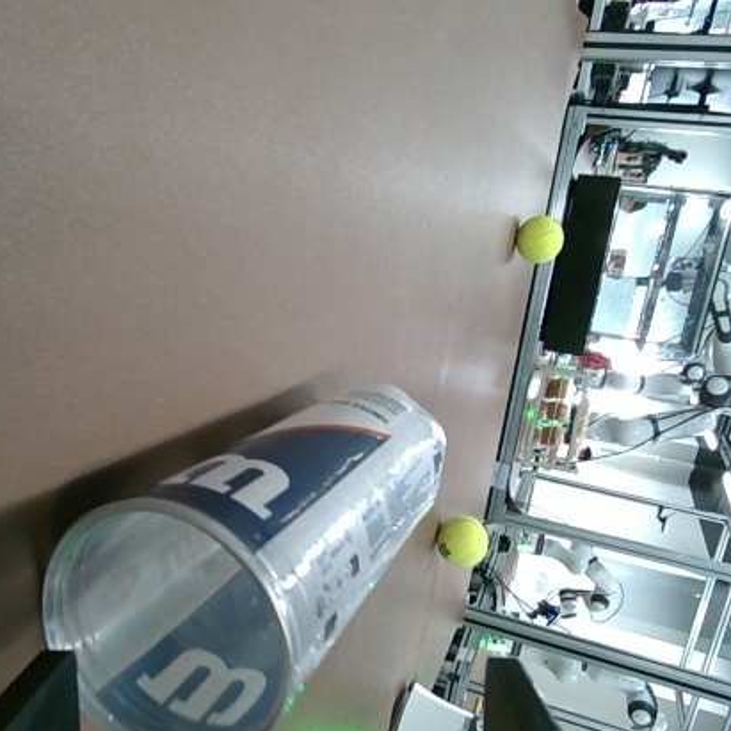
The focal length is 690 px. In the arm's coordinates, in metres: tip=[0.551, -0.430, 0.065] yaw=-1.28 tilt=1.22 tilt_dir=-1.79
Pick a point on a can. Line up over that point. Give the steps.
Can: at (257, 570)
Spot straight below the gripper: (63, 618)
Gap right in the image ≈ 0.017 m
Gap up in the image ≈ 0.021 m
Image right, in the arm's axes = (cos(yaw), sin(yaw)) = (cos(-1.28), sin(-1.28)) = (0.287, -0.958)
Image up, in the arm's axes = (-sin(yaw), cos(yaw)) = (0.958, 0.287)
Move = gap right × image right + gap up × image up = 0.017 × (0.287, -0.958) + 0.021 × (0.958, 0.287) = (0.025, -0.010) m
New position = tip + move = (0.551, -0.430) + (0.025, -0.010) = (0.576, -0.440) m
Distance to move = √(0.025² + (-0.010)²) = 0.027 m
Lined up before the move (within 0.02 m)? 0.027 ≥ 0.02, so no
